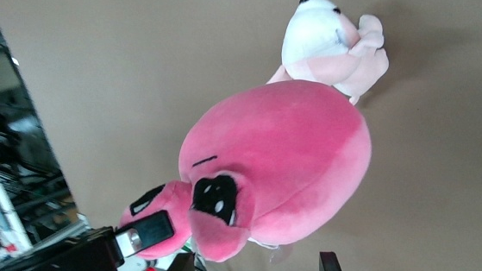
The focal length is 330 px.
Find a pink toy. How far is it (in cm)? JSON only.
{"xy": [272, 160], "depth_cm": 23.9}
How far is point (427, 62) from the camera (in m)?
0.49
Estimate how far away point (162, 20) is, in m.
0.75
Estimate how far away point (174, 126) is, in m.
0.87
